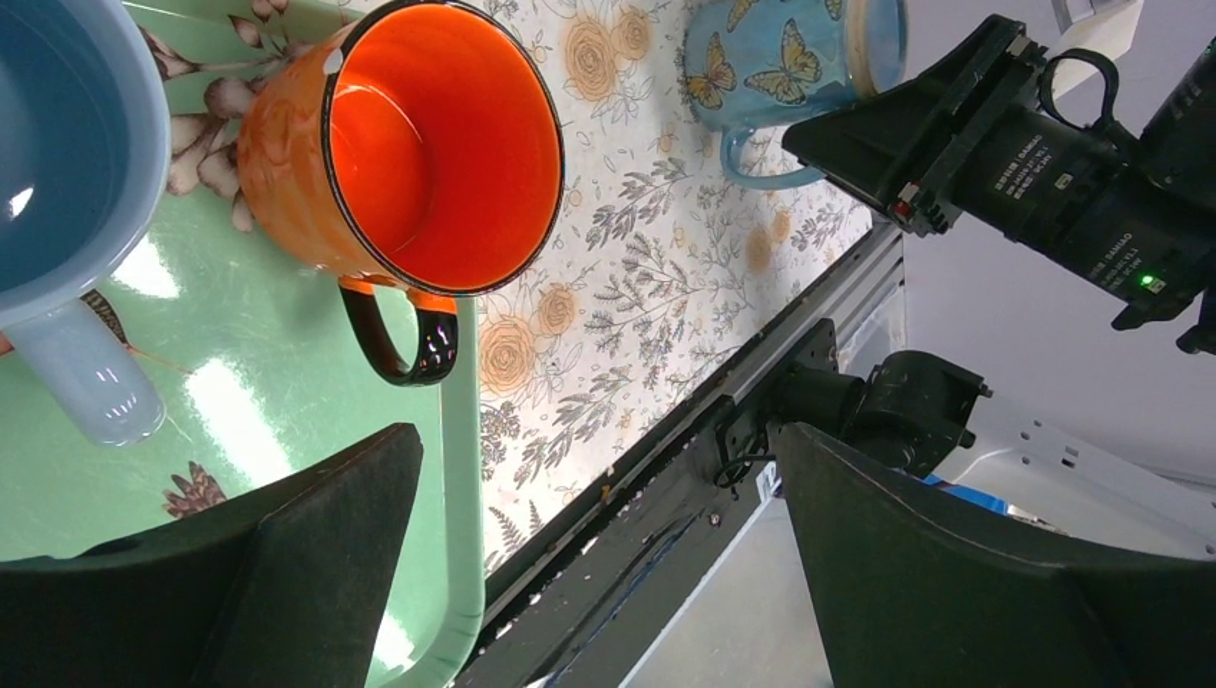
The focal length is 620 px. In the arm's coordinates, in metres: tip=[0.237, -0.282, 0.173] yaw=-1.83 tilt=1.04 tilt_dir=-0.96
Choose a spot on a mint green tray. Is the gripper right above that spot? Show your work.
Mint green tray: at (225, 314)
Where the gripper would land: (398, 375)
Gap right in the image ≈ -0.035 m
Gap up in the image ≈ 0.020 m
Image right, in the arm's axes = (cos(yaw), sin(yaw)) = (cos(-1.83), sin(-1.83)) = (-0.256, -0.967)
Image up, in the arm's axes = (-sin(yaw), cos(yaw)) = (0.967, -0.256)
Move = gap right × image right + gap up × image up = -0.035 × (-0.256, -0.967) + 0.020 × (0.967, -0.256) = (0.028, 0.029) m
New position = tip + move = (0.237, -0.282) + (0.028, 0.029) = (0.265, -0.253) m
Distance to move = √(0.028² + 0.029²) = 0.040 m
Lined up (within 0.02 m)? 0.040 ≥ 0.02, so no
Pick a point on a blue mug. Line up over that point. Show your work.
Blue mug: at (787, 58)
Where the gripper would land: (398, 375)
Gap right in the image ≈ 0.240 m
Gap up in the image ≈ 0.155 m
Image right, in the arm's axes = (cos(yaw), sin(yaw)) = (cos(-1.83), sin(-1.83)) = (-0.256, -0.967)
Image up, in the arm's axes = (-sin(yaw), cos(yaw)) = (0.967, -0.256)
Move = gap right × image right + gap up × image up = 0.240 × (-0.256, -0.967) + 0.155 × (0.967, -0.256) = (0.088, -0.272) m
New position = tip + move = (0.237, -0.282) + (0.088, -0.272) = (0.325, -0.554) m
Distance to move = √(0.088² + (-0.272)²) = 0.286 m
Lined up before moving (within 0.02 m)? 0.286 ≥ 0.02, so no
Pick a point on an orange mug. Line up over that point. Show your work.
Orange mug: at (399, 144)
Where the gripper would land: (398, 375)
Gap right in the image ≈ 0.032 m
Gap up in the image ≈ 0.088 m
Image right, in the arm's axes = (cos(yaw), sin(yaw)) = (cos(-1.83), sin(-1.83)) = (-0.256, -0.967)
Image up, in the arm's axes = (-sin(yaw), cos(yaw)) = (0.967, -0.256)
Move = gap right × image right + gap up × image up = 0.032 × (-0.256, -0.967) + 0.088 × (0.967, -0.256) = (0.077, -0.053) m
New position = tip + move = (0.237, -0.282) + (0.077, -0.053) = (0.314, -0.335) m
Distance to move = √(0.077² + (-0.053)²) = 0.093 m
Lined up before moving (within 0.02 m)? 0.093 ≥ 0.02, so no
